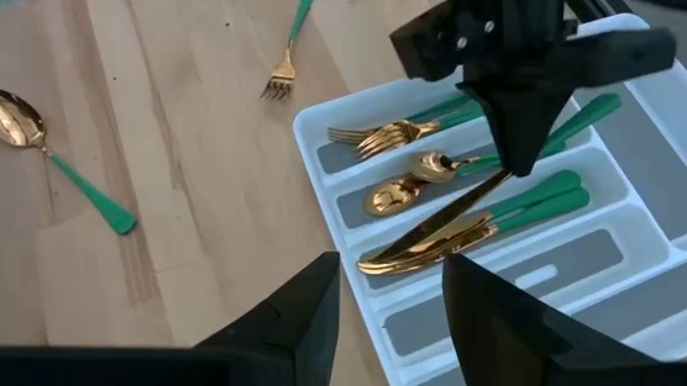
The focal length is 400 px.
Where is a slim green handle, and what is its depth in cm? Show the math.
Location: (564, 181)
Edges: (490, 210), (578, 175)
Size in pixels = √((578 − 490)² + (210 − 175)²) = 95 px
Actual size ≈ 9.4 cm
Depth = focal length × actual size ÷ size in pixels = 400 × 9.4 ÷ 95 = 39.6 cm
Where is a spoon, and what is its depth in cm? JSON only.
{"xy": [9, 115], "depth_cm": 38.0}
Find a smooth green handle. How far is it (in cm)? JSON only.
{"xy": [119, 217], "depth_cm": 36.5}
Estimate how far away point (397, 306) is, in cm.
34.1
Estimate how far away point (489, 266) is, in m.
0.36
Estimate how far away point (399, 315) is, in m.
0.34
